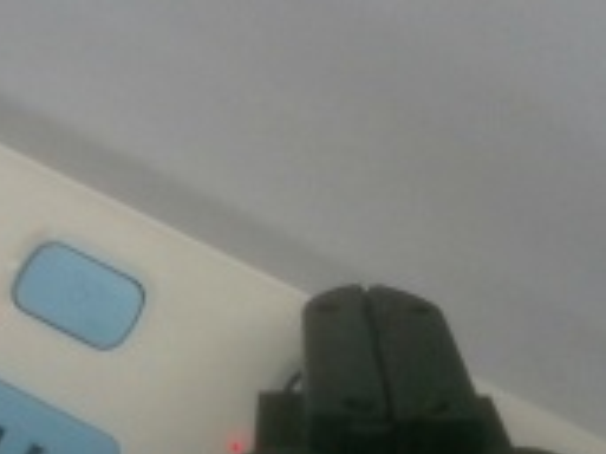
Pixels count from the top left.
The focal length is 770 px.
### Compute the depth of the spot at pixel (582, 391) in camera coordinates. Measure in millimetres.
About 145 mm

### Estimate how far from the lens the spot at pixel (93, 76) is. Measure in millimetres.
About 157 mm

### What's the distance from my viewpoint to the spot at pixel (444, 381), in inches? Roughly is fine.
About 3 in

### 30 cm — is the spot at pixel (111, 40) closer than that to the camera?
Yes

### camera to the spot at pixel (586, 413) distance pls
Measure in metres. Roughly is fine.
About 0.14 m

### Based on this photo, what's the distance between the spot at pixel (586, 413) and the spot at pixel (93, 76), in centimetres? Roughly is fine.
About 12 cm

